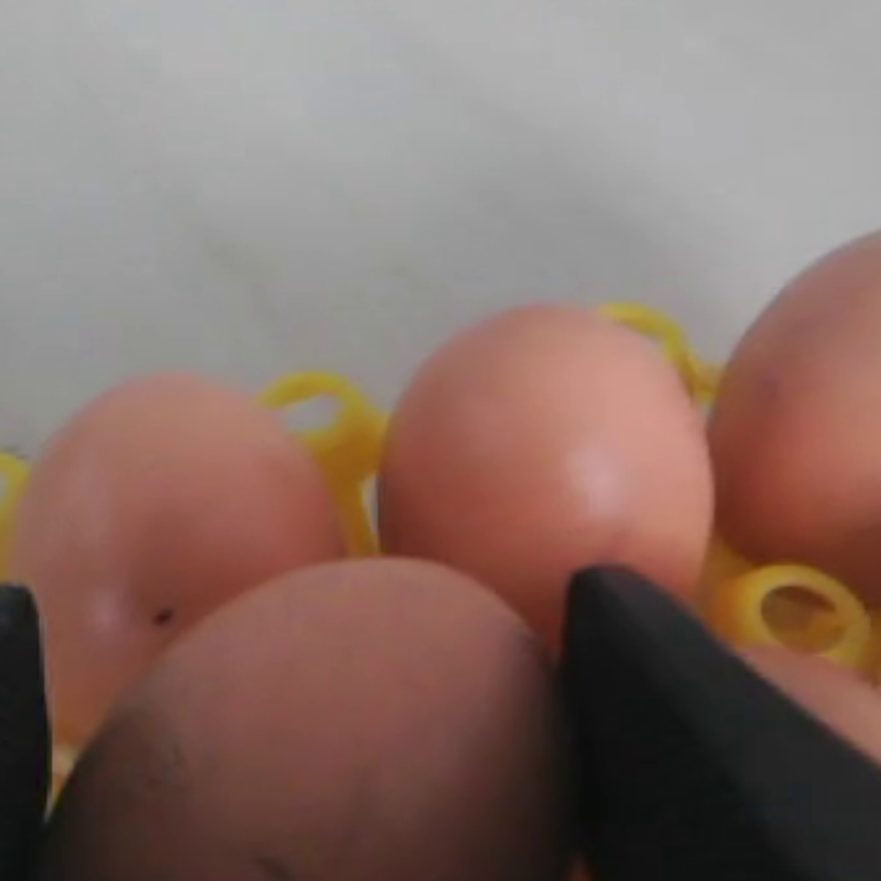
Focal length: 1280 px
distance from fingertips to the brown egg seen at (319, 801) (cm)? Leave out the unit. 2.6
